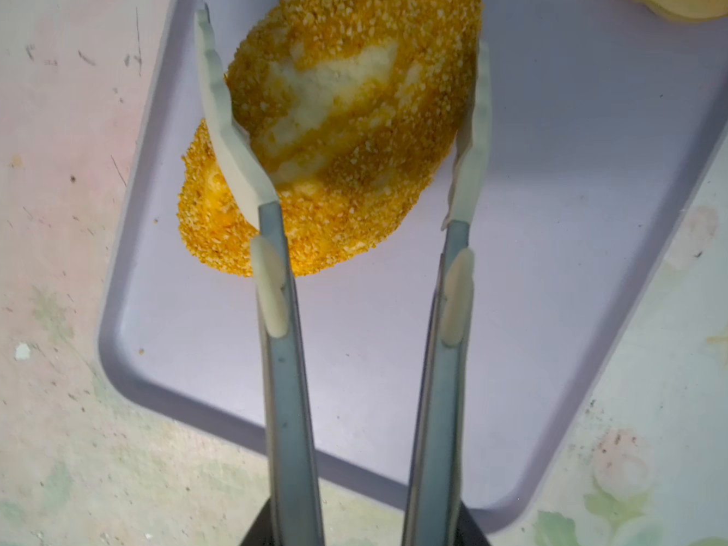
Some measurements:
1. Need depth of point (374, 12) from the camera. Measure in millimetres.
132 mm
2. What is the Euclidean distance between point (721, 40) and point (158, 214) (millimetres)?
300 mm
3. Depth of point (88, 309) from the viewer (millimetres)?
217 mm
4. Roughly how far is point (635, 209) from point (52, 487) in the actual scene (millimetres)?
390 mm
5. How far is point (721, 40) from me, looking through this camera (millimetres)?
192 mm
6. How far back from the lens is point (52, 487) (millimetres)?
232 mm
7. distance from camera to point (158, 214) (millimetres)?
207 mm
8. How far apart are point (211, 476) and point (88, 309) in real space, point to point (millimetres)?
123 mm
